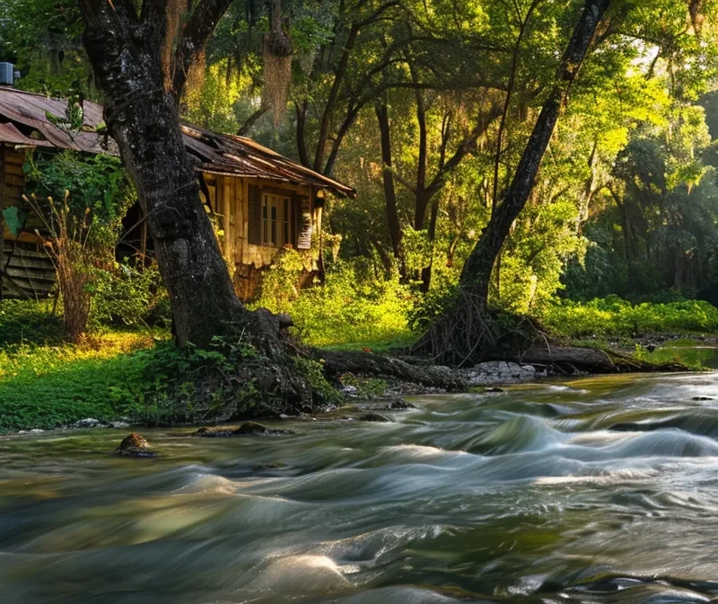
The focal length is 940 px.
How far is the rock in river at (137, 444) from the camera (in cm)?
726.6
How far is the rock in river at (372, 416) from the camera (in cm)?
908.6
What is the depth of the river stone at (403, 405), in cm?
1017.2
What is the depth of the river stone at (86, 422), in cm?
900.8
